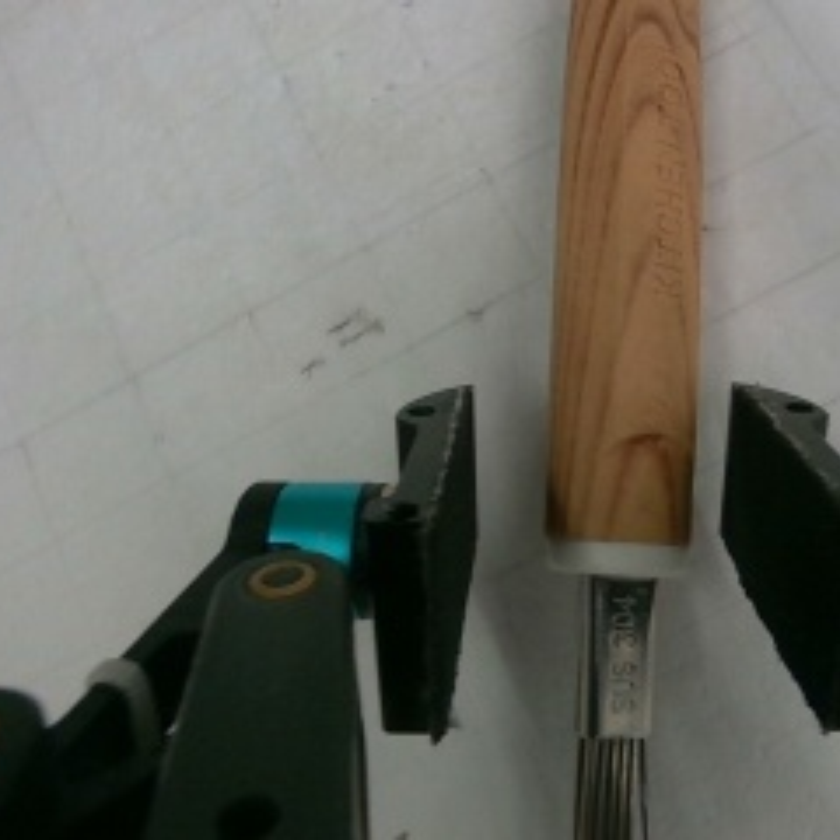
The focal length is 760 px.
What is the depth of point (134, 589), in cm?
12.5
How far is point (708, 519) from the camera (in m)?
0.11
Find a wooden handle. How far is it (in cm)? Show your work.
Pixel: (624, 341)
Edge pixels: (559, 269), (699, 273)
Span in the image = √((699 - 559)² + (273 - 269)²) = 140 px
True span ≈ 1.6 cm
Distance = focal length · true span / span in the image = 760 · 1.6 / 140 = 8.7 cm
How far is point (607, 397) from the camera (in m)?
0.08
